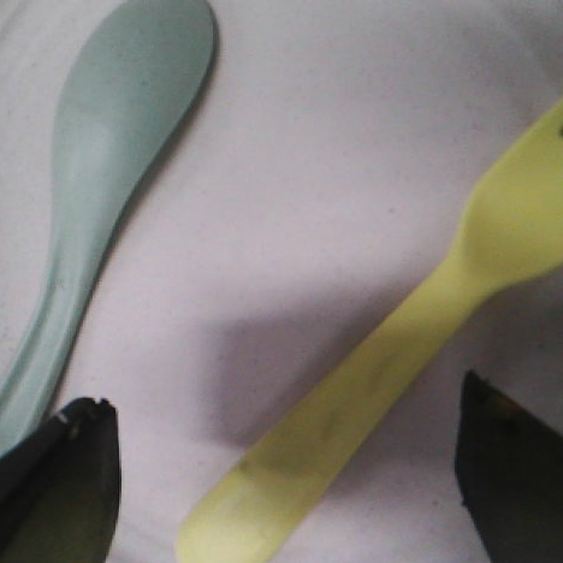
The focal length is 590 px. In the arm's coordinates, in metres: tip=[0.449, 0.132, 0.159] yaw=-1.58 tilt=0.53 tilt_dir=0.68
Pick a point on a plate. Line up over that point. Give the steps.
Plate: pixel (306, 199)
Spot straight below the gripper: (323, 412)
Offset right in the image ≈ -0.005 m
Offset up in the image ≈ 0.053 m
Image right, in the arm's axes = (cos(yaw), sin(yaw)) = (cos(-1.58), sin(-1.58)) = (-0.009, -1.000)
Image up, in the arm's axes = (-sin(yaw), cos(yaw)) = (1.000, -0.009)
Move = offset right · image right + offset up · image up = -0.005 · (-0.009, -1.000) + 0.053 · (1.000, -0.009) = (0.053, 0.005) m
Goal = tip + move = (0.449, 0.132) + (0.053, 0.005) = (0.502, 0.137) m
Length of the move = √(0.053² + 0.005²) = 0.053 m
Lined up already (within 0.02 m)? 0.053 ≥ 0.02, so no
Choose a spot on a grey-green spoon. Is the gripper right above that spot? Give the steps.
Grey-green spoon: pixel (137, 75)
Spot straight below the gripper: (323, 412)
Offset right in the image ≈ -0.045 m
Offset up in the image ≈ 0.085 m
Image right, in the arm's axes = (cos(yaw), sin(yaw)) = (cos(-1.58), sin(-1.58)) = (-0.009, -1.000)
Image up, in the arm's axes = (-sin(yaw), cos(yaw)) = (1.000, -0.009)
Move = offset right · image right + offset up · image up = -0.045 · (-0.009, -1.000) + 0.085 · (1.000, -0.009) = (0.085, 0.044) m
Goal = tip + move = (0.449, 0.132) + (0.085, 0.044) = (0.534, 0.176) m
Length of the move = √(0.085² + 0.044²) = 0.096 m
Lined up (within 0.02 m)? 0.096 ≥ 0.02, so no
